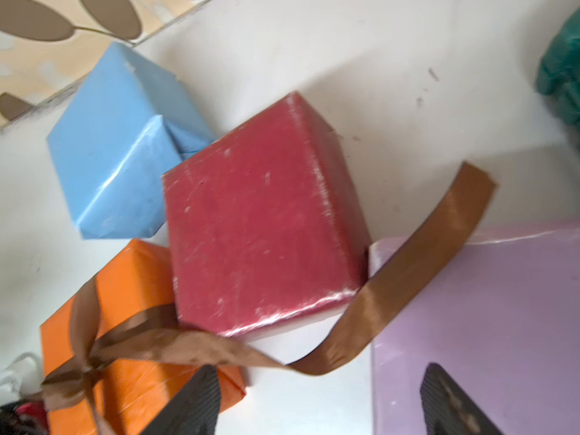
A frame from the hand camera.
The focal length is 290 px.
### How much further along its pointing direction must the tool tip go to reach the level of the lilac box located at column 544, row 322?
2.8 cm

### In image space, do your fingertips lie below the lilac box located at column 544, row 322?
yes

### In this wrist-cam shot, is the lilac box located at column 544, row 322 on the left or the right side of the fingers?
right

